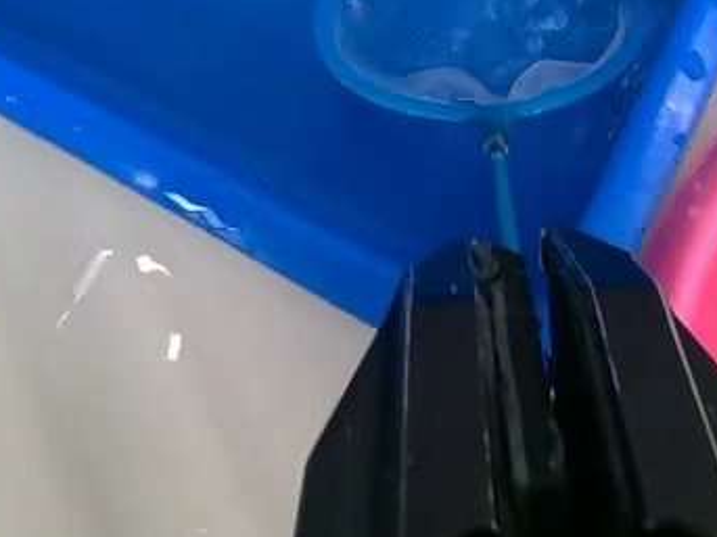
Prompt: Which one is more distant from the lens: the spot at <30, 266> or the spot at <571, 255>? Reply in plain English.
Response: Checking the spot at <30, 266> against the spot at <571, 255>, the farther from the camera turns out to be the spot at <30, 266>.

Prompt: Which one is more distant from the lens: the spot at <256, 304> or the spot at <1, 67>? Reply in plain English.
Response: Checking the spot at <256, 304> against the spot at <1, 67>, the farther from the camera turns out to be the spot at <256, 304>.

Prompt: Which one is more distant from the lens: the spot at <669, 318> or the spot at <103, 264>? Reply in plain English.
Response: Checking the spot at <669, 318> against the spot at <103, 264>, the farther from the camera turns out to be the spot at <103, 264>.

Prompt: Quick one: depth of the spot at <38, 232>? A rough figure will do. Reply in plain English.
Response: The photo places the spot at <38, 232> at a depth of 10 inches.

